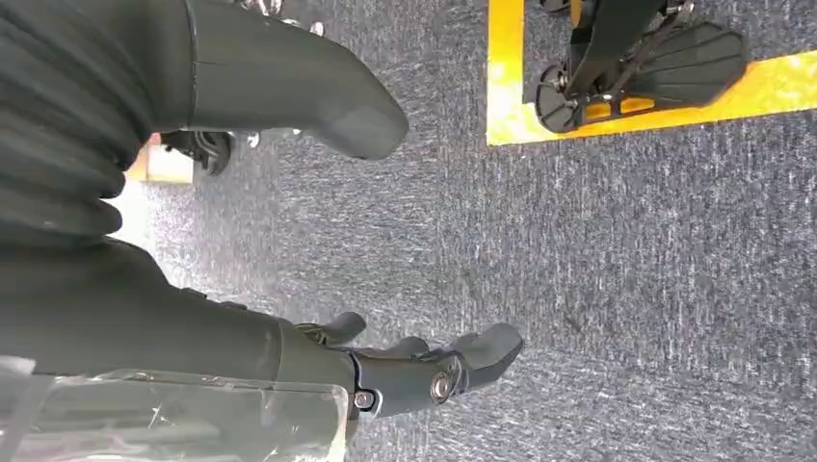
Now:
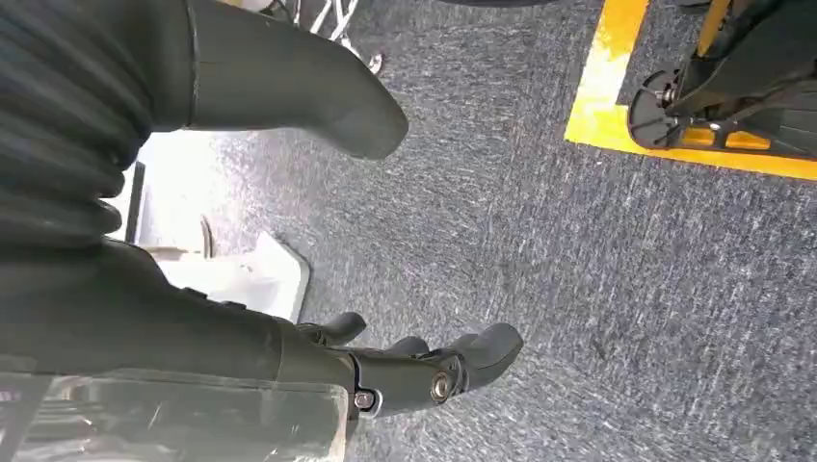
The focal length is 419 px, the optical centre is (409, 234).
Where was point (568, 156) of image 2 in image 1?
[495, 158]
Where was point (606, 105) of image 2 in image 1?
[515, 107]
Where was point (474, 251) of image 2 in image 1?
[434, 270]
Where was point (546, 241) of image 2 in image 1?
[498, 240]
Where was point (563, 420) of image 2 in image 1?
[561, 405]
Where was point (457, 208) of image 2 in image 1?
[407, 235]
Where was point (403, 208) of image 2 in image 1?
[356, 250]
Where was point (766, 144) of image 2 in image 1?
[652, 104]
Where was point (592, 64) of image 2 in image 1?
[493, 75]
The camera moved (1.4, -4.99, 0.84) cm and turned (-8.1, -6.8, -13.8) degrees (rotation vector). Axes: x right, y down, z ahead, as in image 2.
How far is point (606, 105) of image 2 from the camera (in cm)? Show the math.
Same point in image 1: (515, 107)
Lens distortion: small
Without the rotation = (515, 107) rotated by (8.1, 6.8, 13.8) degrees = (615, 71)
Shift in y = 71 - 105 = -34 px
Pixels from centre = 71 - 234 = -163 px
Depth = (focal length · move down - pixels from centre · move ahead) / shift = (419 · (-4.99) - (-163) · 0.84) / (-34) = (-2090.81 - (-136.92)) / (-34) = -1953.89 / (-34) = 57.5 cm
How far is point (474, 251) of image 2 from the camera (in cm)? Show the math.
Same point in image 1: (434, 270)
Lens distortion: small
Without the rotation = (434, 270) rotated by (8.1, 6.8, 13.8) degrees = (482, 222)
Shift in y = 222 - 251 = -29 px
Pixels from centre = 222 - 234 = -12 px
Depth = (focal length · move down - pixels from centre · move ahead) / shift = (419 · (-4.99) - (-12) · 0.84) / (-29) = (-2090.81 - (-10.08)) / (-29) = -2080.73 / (-29) = 71.7 cm
